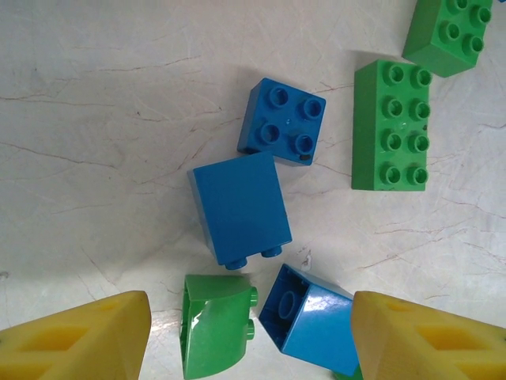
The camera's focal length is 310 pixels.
### The green brick at (445, 43) gets reached by a sideways scan starting at the image centre if the scan goes which way, right or left? Answer in JSON.
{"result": "right"}

### Suppose the green brick at (445, 43) gets flicked horizontally so it crosses the whole picture before leaving. Does it go left or right? Answer in JSON.
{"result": "left"}

